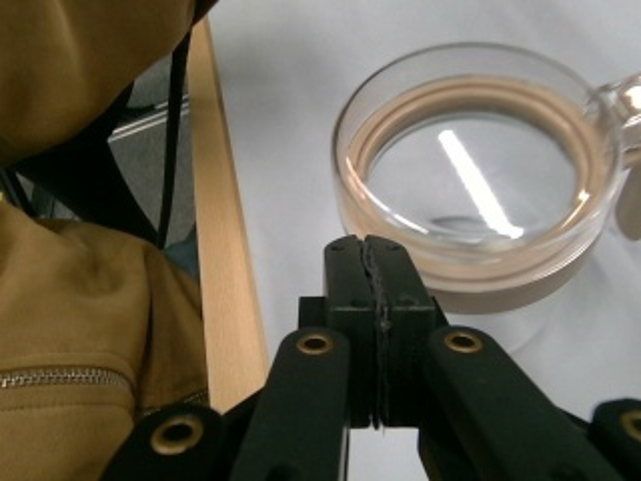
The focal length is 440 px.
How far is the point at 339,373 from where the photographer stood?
6.3 cm

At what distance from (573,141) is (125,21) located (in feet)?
0.743

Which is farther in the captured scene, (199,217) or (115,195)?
(115,195)

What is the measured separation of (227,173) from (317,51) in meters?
0.113

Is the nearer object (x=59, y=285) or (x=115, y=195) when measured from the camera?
(x=59, y=285)

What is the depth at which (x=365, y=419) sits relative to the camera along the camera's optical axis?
0.076 m

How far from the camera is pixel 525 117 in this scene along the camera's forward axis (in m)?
0.139

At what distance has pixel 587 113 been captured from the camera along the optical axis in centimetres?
12.6

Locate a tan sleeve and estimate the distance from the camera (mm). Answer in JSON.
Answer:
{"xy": [39, 77], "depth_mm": 255}

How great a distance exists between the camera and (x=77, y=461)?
7.29 inches

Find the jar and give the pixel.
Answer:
(475,169)

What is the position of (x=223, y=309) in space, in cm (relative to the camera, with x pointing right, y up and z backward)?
(-5.3, -3.8, -23.7)

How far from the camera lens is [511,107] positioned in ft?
0.463

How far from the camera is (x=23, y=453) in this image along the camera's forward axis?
0.176 metres

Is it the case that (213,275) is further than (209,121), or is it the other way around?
(209,121)

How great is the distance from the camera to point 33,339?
0.203m

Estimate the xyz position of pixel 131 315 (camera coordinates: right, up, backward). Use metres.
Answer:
(-0.105, -0.042, -0.242)

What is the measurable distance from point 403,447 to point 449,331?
0.438 ft

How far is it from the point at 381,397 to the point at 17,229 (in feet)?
0.864
